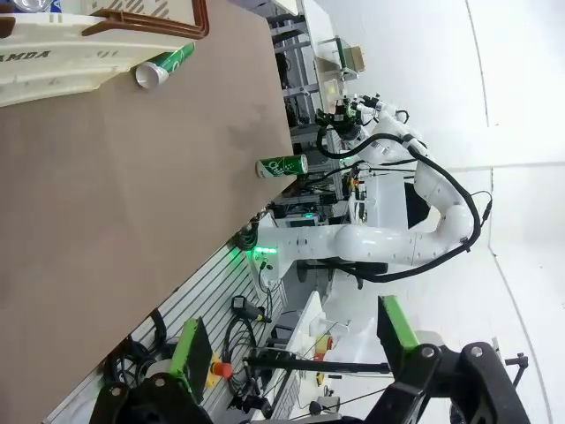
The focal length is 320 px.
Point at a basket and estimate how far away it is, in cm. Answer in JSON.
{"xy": [62, 66], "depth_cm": 23.3}
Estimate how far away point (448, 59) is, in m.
2.900
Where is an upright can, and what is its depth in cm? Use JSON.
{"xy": [282, 164], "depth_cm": 82.7}
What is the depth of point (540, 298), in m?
2.487
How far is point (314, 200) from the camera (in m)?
2.786
